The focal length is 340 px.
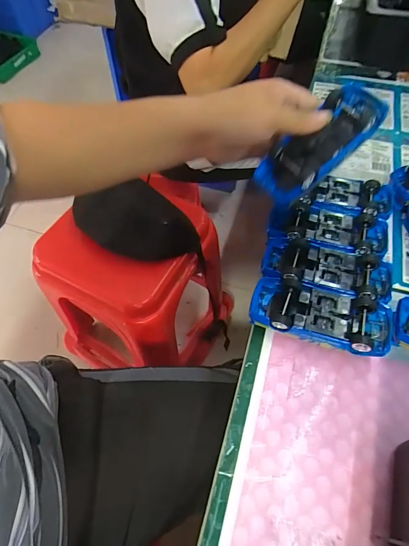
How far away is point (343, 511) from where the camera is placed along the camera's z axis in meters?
0.27

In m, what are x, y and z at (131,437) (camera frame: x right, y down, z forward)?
(-0.093, 0.208, 0.426)

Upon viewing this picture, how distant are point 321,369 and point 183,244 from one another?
1.237 ft

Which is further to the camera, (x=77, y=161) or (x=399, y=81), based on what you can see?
(x=399, y=81)

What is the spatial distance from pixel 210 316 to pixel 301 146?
27.12 inches

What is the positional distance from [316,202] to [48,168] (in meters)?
0.31

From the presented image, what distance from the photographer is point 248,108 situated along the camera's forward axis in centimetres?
30.3

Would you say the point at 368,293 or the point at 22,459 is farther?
the point at 368,293

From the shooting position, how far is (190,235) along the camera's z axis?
63.8cm

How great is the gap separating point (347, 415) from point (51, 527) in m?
0.30

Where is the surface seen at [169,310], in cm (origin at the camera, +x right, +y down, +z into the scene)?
(-7.0, 7.4, 66.4)

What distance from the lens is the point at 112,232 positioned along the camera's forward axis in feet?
2.04

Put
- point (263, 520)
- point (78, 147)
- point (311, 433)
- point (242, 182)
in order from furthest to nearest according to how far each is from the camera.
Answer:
point (242, 182), point (78, 147), point (311, 433), point (263, 520)

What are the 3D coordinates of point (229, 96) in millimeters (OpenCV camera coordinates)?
(22, -160, 307)

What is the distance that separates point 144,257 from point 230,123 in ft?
1.24

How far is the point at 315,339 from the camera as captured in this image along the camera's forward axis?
1.058ft

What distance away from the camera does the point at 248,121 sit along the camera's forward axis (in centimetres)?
30.8

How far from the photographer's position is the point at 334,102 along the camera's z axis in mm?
337

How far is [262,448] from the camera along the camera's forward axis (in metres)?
0.30

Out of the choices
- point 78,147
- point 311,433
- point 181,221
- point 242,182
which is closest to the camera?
point 311,433

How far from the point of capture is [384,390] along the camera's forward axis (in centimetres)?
32.7

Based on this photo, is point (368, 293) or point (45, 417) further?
point (45, 417)

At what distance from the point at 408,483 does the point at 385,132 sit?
1.661 ft
